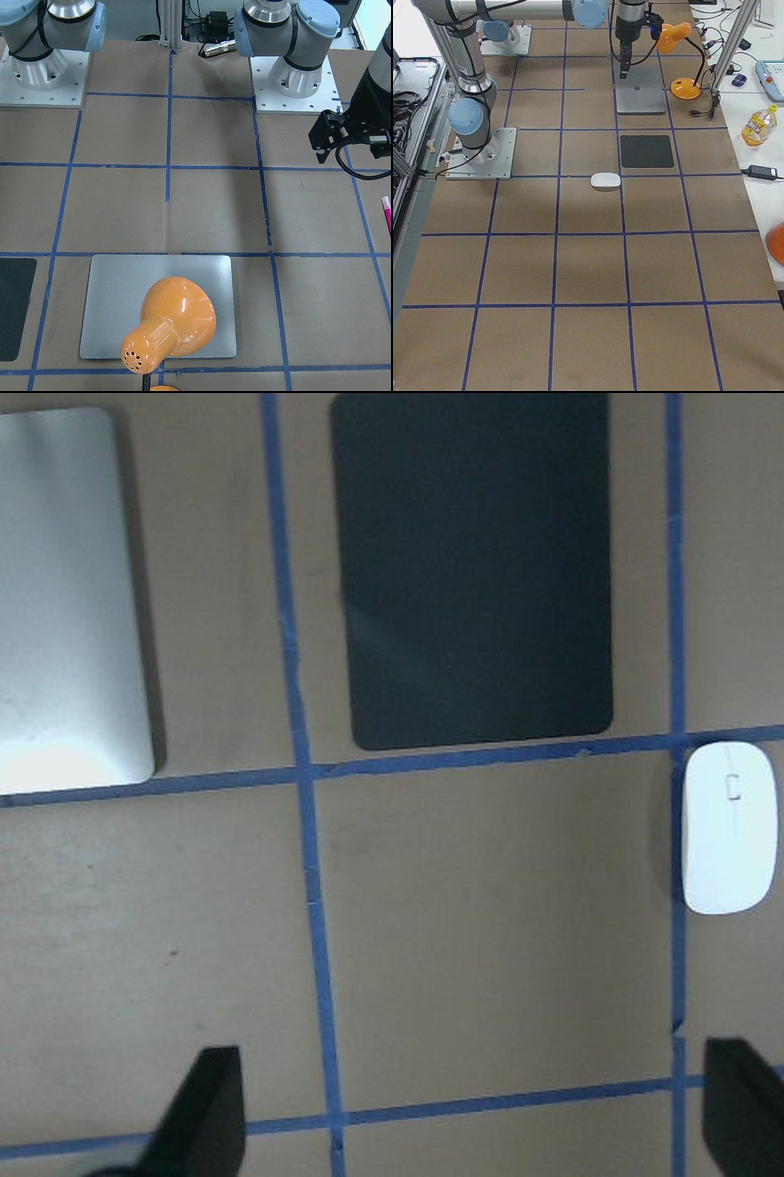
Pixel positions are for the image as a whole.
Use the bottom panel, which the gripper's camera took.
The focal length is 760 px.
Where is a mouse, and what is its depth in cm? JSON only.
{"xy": [727, 827], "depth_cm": 48.8}
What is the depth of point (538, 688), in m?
0.473
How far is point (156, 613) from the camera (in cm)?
45.3
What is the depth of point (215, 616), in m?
0.455
